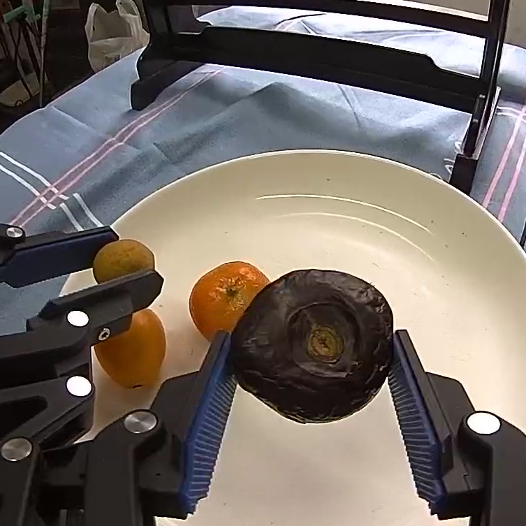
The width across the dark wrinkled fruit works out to 4.2 centimetres.
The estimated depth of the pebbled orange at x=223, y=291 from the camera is 19.9 centimetres.
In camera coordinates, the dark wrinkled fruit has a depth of 10.8 centimetres.
